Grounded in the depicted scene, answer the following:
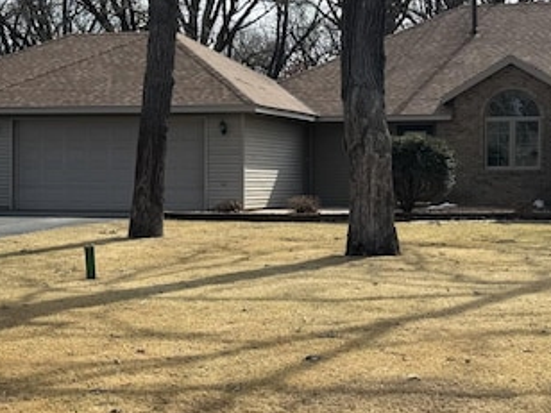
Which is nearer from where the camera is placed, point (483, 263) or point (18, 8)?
point (483, 263)

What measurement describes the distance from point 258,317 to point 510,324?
81.3 inches

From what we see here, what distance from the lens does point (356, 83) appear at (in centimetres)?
1375

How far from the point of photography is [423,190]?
22.5m

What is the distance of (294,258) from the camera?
539 inches

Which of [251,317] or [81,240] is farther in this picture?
[81,240]

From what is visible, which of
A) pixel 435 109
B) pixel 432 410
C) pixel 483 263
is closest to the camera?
pixel 432 410

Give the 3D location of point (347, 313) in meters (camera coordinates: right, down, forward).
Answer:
(0.62, 0.91, 8.75)

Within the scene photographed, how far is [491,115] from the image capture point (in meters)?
24.7

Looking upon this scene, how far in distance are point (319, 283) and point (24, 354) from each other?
4.41 meters

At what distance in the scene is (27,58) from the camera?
94.5ft

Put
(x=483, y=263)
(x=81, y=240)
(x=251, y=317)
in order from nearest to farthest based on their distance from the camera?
(x=251, y=317)
(x=483, y=263)
(x=81, y=240)

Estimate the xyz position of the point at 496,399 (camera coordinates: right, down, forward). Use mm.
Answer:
(1234, 1078, 5702)

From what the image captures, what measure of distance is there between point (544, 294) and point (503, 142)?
1531 centimetres

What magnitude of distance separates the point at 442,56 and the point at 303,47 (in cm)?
1698

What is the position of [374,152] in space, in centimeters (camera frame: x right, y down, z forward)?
(134, -72, 1376)

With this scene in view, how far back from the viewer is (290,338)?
756 cm

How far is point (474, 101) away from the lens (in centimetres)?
2473

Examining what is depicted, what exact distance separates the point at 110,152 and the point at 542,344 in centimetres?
1883

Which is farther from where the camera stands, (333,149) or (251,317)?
(333,149)

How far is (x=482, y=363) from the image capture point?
6622 mm

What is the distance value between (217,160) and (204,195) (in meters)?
0.88

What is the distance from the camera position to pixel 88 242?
50.8 feet
